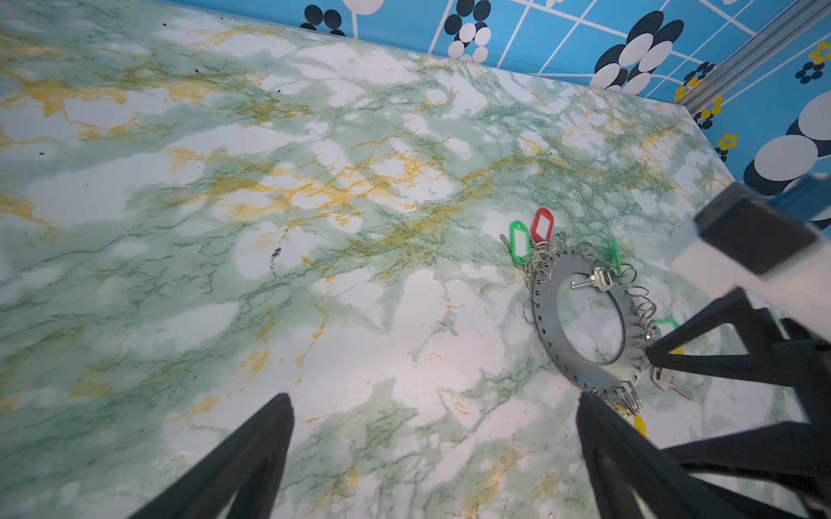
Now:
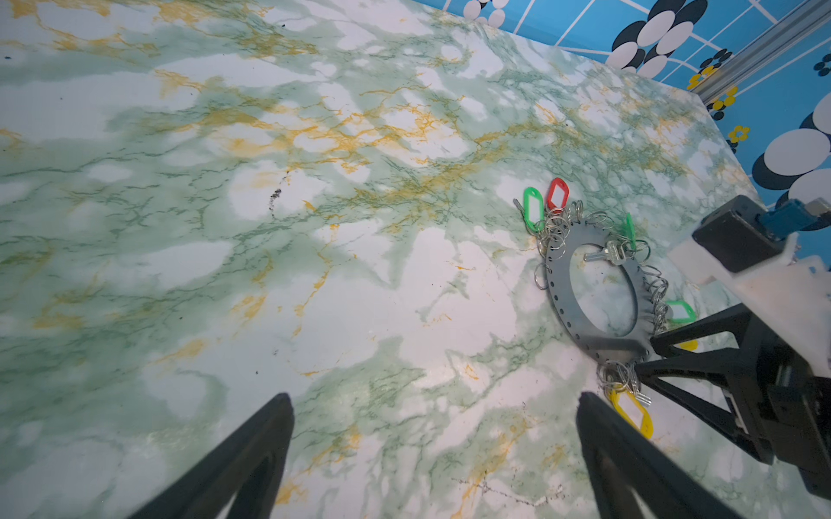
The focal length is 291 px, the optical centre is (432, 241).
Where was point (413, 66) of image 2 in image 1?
[400, 114]
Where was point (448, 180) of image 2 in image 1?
[436, 221]
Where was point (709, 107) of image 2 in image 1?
[697, 116]
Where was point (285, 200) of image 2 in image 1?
[284, 258]
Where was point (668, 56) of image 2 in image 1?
[651, 73]
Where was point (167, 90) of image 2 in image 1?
[177, 166]
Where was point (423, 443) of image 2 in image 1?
[417, 480]
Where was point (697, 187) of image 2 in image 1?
[685, 201]
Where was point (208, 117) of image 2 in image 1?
[214, 186]
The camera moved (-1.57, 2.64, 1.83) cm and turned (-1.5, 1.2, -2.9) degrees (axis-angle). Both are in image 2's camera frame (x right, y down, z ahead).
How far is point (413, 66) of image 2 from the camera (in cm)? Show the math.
Same point in image 1: (400, 114)
Lens distortion: small, but non-square pixels can throw off triangulation
Depth ≈ 29.9 cm
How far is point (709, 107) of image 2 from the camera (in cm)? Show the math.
Same point in image 1: (697, 116)
Lens distortion: small, but non-square pixels can throw off triangulation
Depth ≈ 63.7 cm
